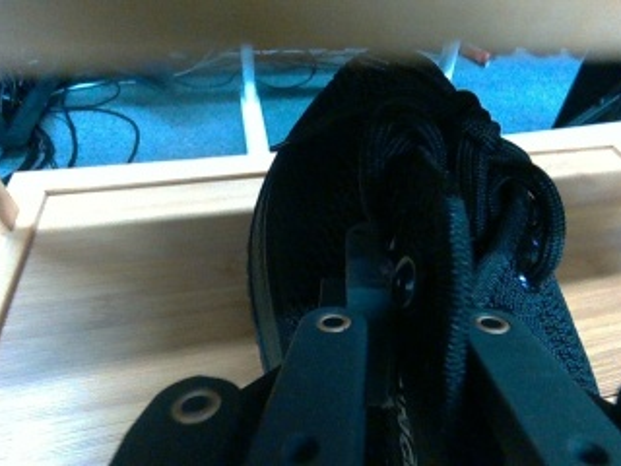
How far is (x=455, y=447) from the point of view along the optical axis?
0.214 feet

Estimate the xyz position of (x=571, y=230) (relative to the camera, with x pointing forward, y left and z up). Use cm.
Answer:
(27.0, -17.7, 0.2)

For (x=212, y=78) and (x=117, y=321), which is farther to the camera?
(x=212, y=78)

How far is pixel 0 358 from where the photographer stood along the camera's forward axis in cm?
20.1

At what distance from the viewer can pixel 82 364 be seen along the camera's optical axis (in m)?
0.200

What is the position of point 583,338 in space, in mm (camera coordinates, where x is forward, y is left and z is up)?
(213, -147, -57)

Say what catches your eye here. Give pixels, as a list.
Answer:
- black lace-up shoe (420, 224)

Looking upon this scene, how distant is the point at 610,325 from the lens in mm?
220

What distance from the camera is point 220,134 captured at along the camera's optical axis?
4.790 ft

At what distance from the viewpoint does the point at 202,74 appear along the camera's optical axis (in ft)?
5.681

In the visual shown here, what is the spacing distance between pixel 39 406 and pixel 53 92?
165.0 cm

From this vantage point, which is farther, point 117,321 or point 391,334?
point 117,321

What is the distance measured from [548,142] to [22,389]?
38.0 cm

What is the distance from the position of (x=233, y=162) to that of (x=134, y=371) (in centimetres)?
15.3

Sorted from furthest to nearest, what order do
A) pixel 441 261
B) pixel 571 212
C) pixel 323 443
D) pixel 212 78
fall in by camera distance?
1. pixel 212 78
2. pixel 571 212
3. pixel 441 261
4. pixel 323 443

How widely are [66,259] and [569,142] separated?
373mm

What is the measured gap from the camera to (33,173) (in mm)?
280

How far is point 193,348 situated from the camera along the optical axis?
206 millimetres
